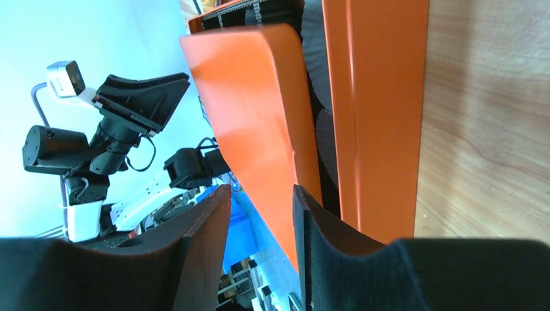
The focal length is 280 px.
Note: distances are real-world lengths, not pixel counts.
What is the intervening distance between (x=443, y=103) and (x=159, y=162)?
3.033 feet

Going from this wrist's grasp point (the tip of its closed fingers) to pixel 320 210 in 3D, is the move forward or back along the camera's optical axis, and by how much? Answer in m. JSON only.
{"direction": "back", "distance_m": 0.046}

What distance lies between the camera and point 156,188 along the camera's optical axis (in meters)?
0.616

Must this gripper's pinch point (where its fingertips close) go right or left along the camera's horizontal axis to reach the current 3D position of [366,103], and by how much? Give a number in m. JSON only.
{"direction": "right", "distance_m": 0.055}

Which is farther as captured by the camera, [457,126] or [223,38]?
[223,38]

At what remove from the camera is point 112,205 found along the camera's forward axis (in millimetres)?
640

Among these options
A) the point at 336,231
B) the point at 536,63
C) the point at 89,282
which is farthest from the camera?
the point at 536,63

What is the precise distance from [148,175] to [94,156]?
54.3 cm

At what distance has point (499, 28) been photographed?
0.382 ft

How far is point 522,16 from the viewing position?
0.357 ft

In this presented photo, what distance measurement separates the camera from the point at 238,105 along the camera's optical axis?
10.06 inches

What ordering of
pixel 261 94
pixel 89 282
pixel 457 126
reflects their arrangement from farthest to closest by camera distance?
pixel 261 94, pixel 457 126, pixel 89 282

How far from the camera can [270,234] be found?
2.039ft

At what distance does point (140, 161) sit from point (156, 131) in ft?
1.791

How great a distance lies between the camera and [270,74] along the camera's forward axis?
0.174 meters

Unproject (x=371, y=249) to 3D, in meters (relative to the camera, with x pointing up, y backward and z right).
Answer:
(-0.024, -0.068, 0.024)

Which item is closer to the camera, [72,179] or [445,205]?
[445,205]

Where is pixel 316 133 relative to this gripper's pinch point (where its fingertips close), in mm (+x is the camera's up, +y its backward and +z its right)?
(33, -39, 36)

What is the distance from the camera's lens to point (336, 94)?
5.32 inches

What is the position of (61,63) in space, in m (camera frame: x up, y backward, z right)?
(0.122, -0.373, -0.285)

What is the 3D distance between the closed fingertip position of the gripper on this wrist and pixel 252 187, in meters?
0.169

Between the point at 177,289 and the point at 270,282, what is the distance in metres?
0.831

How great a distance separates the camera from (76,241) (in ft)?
1.925

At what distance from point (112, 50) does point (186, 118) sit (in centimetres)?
27.9

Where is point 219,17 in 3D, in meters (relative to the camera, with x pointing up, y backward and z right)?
(0.153, -0.311, -0.059)

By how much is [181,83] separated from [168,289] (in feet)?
1.321

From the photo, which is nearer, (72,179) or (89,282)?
(89,282)
